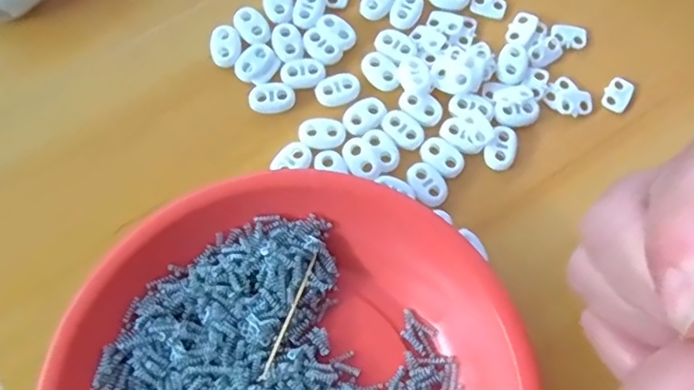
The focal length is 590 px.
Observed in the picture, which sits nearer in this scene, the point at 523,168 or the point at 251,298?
the point at 251,298

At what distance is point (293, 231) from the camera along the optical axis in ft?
0.855

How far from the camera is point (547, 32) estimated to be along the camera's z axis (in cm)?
30.6

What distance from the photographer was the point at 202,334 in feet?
0.822

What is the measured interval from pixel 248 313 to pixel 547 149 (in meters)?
0.163

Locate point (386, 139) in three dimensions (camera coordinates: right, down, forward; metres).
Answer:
(0.019, -0.027, 0.285)

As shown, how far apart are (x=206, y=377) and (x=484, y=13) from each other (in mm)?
227

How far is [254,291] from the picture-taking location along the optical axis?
0.836 ft

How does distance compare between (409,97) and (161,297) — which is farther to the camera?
(409,97)

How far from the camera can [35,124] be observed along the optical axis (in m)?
0.288

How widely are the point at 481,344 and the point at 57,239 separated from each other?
19.4cm

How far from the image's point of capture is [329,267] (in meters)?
0.263

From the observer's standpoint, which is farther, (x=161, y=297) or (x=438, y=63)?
(x=438, y=63)

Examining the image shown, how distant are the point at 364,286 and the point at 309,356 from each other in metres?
0.040

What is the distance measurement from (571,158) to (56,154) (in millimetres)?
251

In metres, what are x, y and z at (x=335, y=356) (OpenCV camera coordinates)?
(-0.005, 0.070, 0.255)

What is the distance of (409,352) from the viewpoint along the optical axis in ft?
0.846

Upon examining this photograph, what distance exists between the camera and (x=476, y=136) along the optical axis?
0.926 feet

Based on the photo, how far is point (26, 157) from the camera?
28.0 centimetres

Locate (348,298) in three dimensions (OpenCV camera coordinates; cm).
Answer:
(0.1, 4.7, 26.5)

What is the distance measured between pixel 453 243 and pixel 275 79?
121 mm
